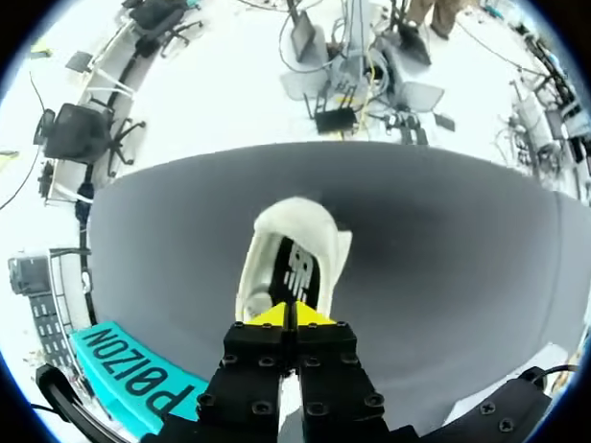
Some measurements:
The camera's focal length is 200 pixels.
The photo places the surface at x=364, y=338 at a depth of 0.214 meters.
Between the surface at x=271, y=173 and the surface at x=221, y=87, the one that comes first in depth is the surface at x=271, y=173.
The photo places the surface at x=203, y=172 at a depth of 0.275 meters.
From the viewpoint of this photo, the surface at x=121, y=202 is 0.327 meters away.
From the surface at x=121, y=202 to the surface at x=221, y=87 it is 1.289 meters.
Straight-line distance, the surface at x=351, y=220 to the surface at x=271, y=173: 0.115 meters.
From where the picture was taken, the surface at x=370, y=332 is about 0.213 meters away.
